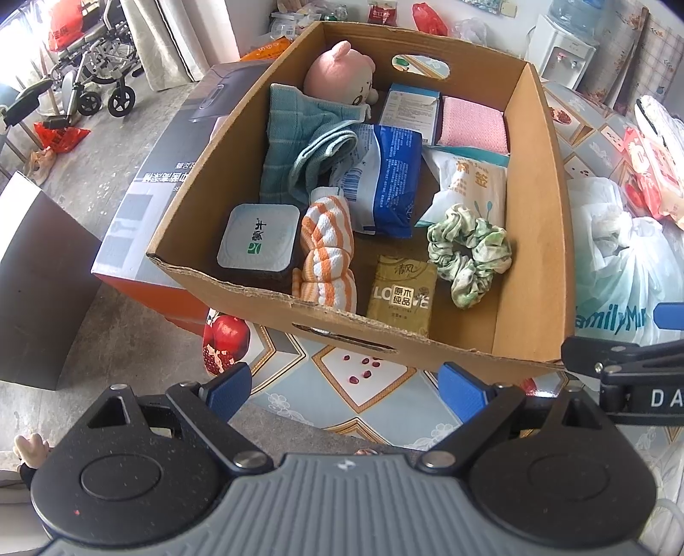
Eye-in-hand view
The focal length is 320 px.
**Compute the depth of the teal towel in camera coordinates. Answer in cm. A rough figure will do. Reply in plain English.**
The teal towel has a depth from the camera of 30 cm.

**At which pixel can you see a tied white plastic bag, and how far away, in cm?**
<616, 265>, 20 cm

**Locate a blue pack and estimate the distance from the camera (cm).**
<393, 180>, 28 cm

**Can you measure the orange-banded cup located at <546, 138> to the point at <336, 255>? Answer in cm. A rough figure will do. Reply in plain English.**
I can't find the orange-banded cup in this picture.

